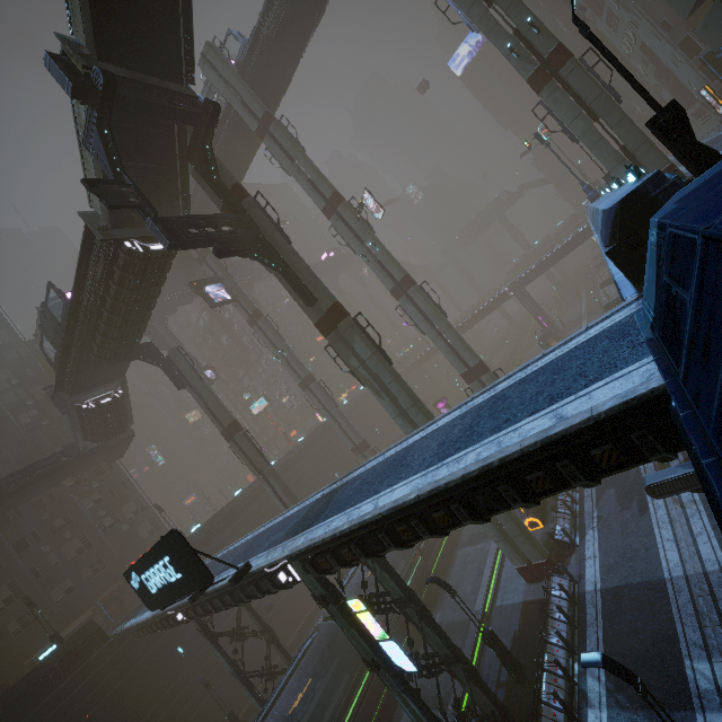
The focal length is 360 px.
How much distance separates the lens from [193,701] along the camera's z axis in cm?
2895

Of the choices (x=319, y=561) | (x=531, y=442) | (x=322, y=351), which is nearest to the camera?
(x=531, y=442)

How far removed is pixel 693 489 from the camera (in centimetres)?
1287

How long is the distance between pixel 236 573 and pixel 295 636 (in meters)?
29.9

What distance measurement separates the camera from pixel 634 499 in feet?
66.4

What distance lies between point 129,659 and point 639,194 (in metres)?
42.0

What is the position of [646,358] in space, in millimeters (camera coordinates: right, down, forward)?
(4512, -44, 5695)

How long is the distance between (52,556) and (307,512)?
37817 millimetres

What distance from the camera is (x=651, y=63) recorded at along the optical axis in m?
41.5

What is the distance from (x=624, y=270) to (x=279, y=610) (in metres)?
41.2

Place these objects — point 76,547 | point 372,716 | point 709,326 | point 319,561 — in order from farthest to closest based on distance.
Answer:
point 76,547, point 372,716, point 319,561, point 709,326

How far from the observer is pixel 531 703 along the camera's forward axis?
15.0 m

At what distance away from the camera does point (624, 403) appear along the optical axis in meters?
5.09

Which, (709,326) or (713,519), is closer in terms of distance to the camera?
(709,326)

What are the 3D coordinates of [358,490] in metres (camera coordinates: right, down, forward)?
(-0.09, 4.20, 11.73)

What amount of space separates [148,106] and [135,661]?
3801 cm

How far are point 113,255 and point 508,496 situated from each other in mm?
22992

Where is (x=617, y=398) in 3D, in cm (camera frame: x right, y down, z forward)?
(372, 55, 524)

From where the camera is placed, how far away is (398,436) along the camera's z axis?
56719 millimetres

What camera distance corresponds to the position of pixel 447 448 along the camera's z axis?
8906 millimetres

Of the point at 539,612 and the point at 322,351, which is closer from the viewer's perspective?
the point at 539,612

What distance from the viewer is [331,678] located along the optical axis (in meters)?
22.2

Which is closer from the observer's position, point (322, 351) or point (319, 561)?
point (319, 561)
